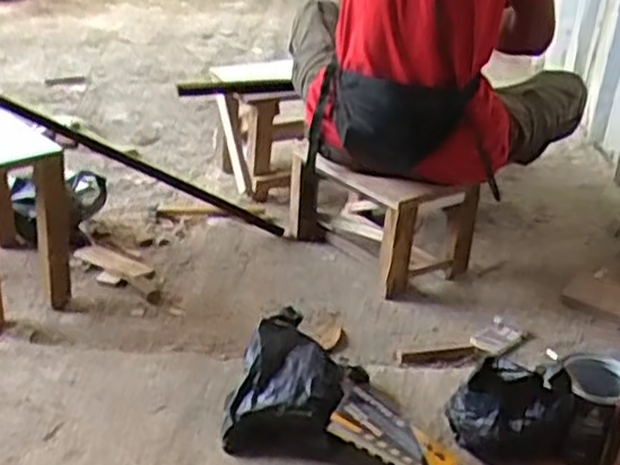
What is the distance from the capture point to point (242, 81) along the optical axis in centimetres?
172.8

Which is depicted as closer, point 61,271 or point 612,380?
point 612,380

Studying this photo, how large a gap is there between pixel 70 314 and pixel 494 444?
2.575 ft

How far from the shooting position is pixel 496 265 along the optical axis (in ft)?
5.442

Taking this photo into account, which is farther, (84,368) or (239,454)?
(84,368)

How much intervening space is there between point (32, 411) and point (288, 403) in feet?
1.266

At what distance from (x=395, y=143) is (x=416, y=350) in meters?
0.358

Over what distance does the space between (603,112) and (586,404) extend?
137.5 centimetres

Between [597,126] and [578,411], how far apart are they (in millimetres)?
1421

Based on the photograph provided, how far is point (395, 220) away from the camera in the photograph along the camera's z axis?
1.434 metres

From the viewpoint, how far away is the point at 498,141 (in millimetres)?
1509

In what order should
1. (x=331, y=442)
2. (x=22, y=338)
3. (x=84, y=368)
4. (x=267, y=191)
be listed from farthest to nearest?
(x=267, y=191) → (x=22, y=338) → (x=84, y=368) → (x=331, y=442)

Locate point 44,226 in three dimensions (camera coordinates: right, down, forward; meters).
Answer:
(-0.471, -0.011, 1.416)

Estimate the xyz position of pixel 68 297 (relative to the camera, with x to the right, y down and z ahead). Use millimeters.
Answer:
(-435, 117, 1435)

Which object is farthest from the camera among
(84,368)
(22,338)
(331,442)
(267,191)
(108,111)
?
(108,111)

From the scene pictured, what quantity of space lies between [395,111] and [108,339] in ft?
2.086

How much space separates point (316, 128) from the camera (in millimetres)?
1515

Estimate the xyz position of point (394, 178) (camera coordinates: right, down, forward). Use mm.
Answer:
(152, -96, 1451)

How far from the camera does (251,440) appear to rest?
3.559 feet

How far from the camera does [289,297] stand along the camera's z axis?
5.026 feet

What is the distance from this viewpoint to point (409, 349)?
1375 millimetres

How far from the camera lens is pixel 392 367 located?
4.383ft

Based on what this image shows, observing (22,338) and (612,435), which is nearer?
(612,435)
